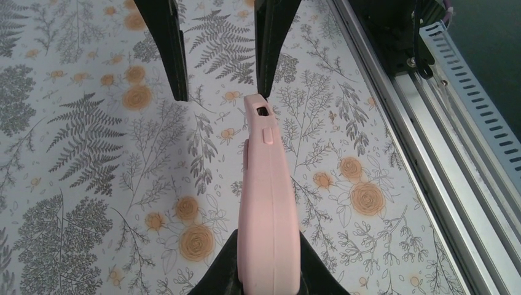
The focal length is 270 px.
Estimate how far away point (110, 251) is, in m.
0.294
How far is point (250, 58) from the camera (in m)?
0.392
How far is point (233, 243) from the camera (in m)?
0.077
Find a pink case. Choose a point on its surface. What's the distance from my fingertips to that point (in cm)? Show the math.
Where the fingertips would meet: at (266, 243), depth ≈ 9.5 cm
Pink case: at (268, 244), depth ≈ 6.5 cm
Ahead = object depth - fingertip depth = 6.5 - 9.5 = -3.0 cm
Right of the fingertips ≈ 0.0 cm
Down from the fingertips ≈ -1.1 cm
Straight-line distance = √(ahead² + right² + down²) = √((-3.0)² + 0.0² + (-1.1)²) = 3.2 cm
